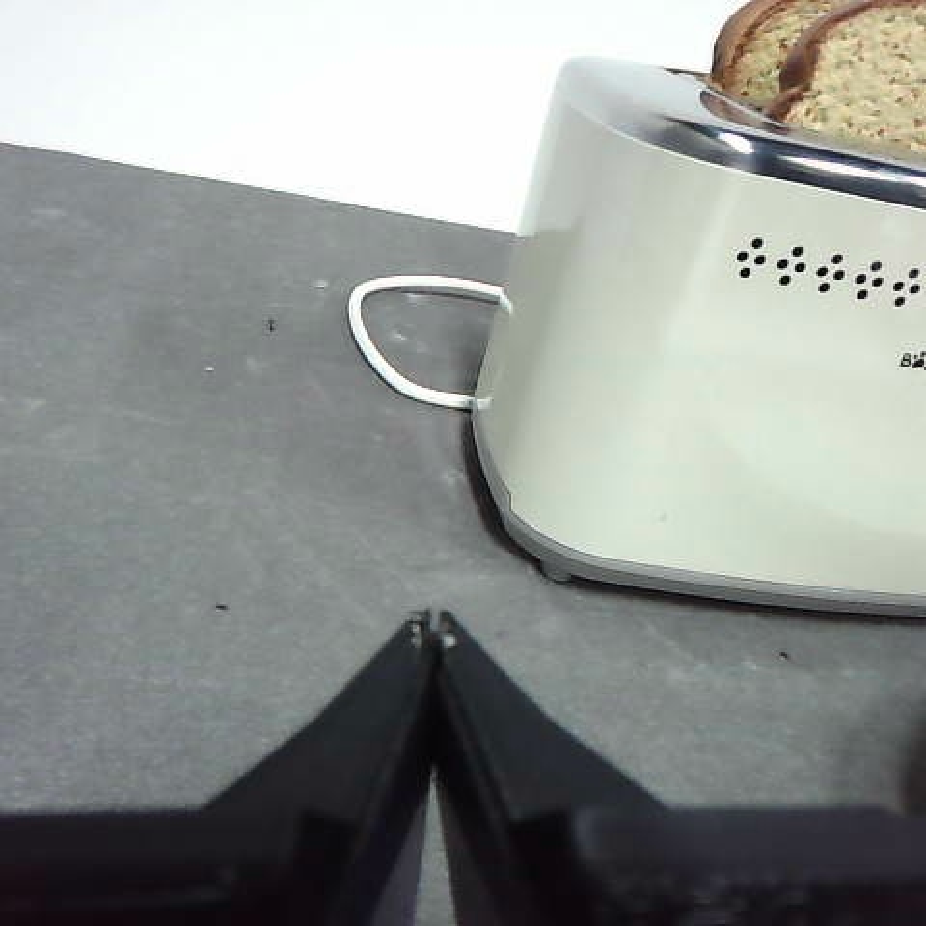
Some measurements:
sideways offset the toaster at pixel (757, 377) vs gripper
I need it in centimeters. A rough figure will do. Use a full sentence.
Compared with the fingertips, the toaster at pixel (757, 377) sits off to the side by 11 centimeters right.

How far should the fingers shift up or down, in the wrist frame, to be in line with the bread at pixel (921, 76)? I need it in centimeters. A rough figure will do. Use a full sentence.
The TCP, moving up or down in the tool frame to center on the bread at pixel (921, 76), needs to go 9 centimeters up.

The bread at pixel (921, 76) — depth? I need it in centimeters. A rough figure will do. Use a full sentence.
The bread at pixel (921, 76) is at a depth of 34 centimeters.

How far should I advance the hand so its fingertips are level with the toaster at pixel (757, 377)? I need it in centimeters. A rough figure will do. Use a full sentence.
Counting only the direction the gripper points, the toaster at pixel (757, 377) is ahead of the jaw tips by 17 centimeters.

Align with the bread at pixel (921, 76): left or right? Use a full sentence.
To bring the tool in line with the bread at pixel (921, 76), nudge it right.

